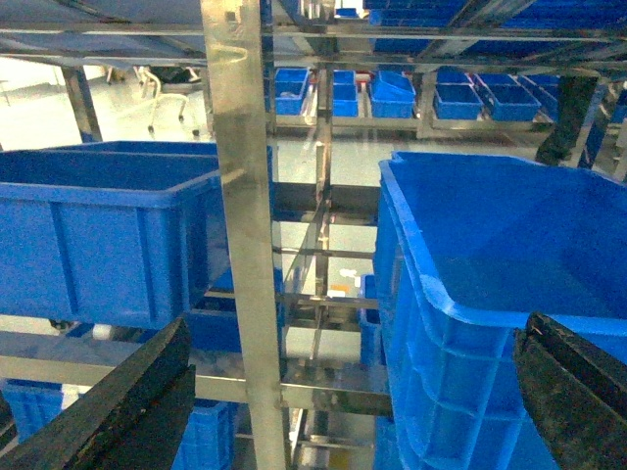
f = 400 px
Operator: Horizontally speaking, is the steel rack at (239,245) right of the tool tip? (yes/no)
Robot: no
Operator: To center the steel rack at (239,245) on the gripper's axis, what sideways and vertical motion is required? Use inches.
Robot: 3.1 inches left and 3.9 inches down
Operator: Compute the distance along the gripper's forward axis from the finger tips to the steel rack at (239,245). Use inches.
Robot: 8.3 inches
